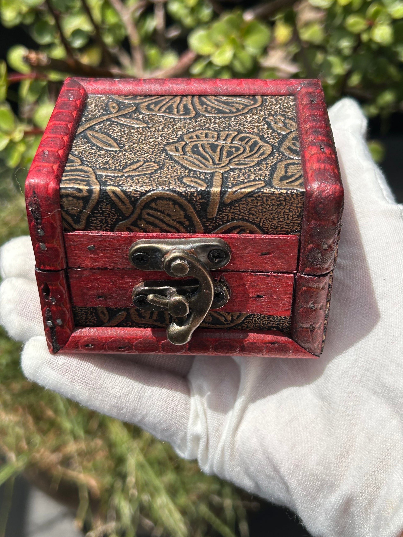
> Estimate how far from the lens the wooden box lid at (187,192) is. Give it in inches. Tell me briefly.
7.7in or so.
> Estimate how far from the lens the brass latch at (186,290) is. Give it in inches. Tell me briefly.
8.2in or so.
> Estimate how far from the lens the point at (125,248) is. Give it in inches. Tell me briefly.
8.1in or so.
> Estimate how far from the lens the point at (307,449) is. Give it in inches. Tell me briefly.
8.9in or so.
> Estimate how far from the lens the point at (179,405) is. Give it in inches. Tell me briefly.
9.4in or so.
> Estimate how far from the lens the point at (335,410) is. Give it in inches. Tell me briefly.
8.8in or so.
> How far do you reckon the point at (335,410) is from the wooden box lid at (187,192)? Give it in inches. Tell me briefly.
About 3.1in, straight-line.
